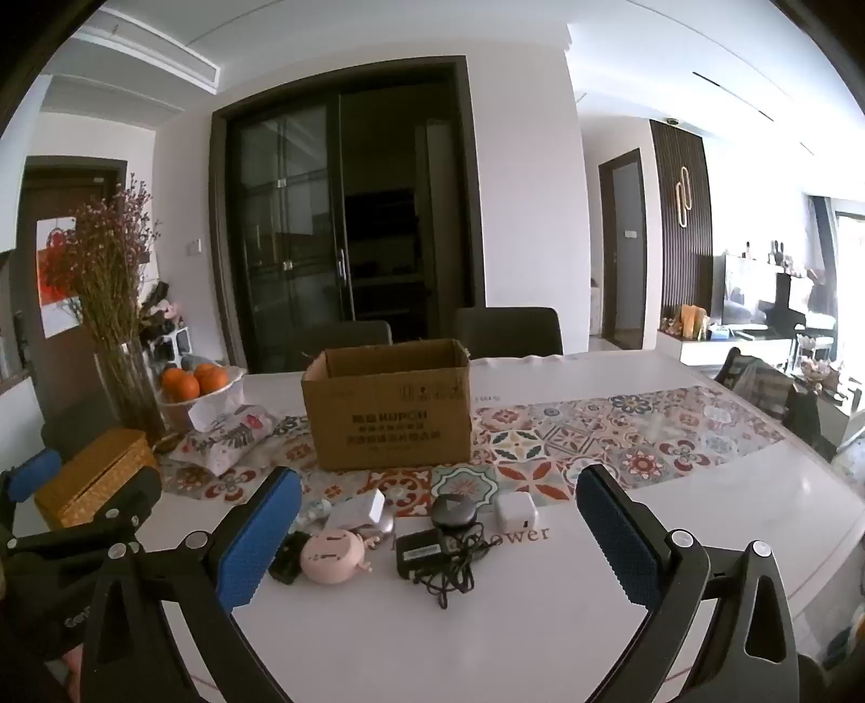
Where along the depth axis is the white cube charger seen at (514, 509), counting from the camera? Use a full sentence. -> Seen from the camera, the white cube charger seen at (514, 509) lies at a depth of 34.7 cm.
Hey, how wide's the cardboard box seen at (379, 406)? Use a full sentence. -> Measured across, the cardboard box seen at (379, 406) comes to 22.6 cm.
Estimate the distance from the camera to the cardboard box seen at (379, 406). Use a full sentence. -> The cardboard box seen at (379, 406) lies at roughly 44.3 cm from the camera.
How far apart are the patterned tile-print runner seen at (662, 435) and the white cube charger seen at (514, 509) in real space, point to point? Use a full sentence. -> The direct distance between the patterned tile-print runner seen at (662, 435) and the white cube charger seen at (514, 509) works out to 33.9 cm.
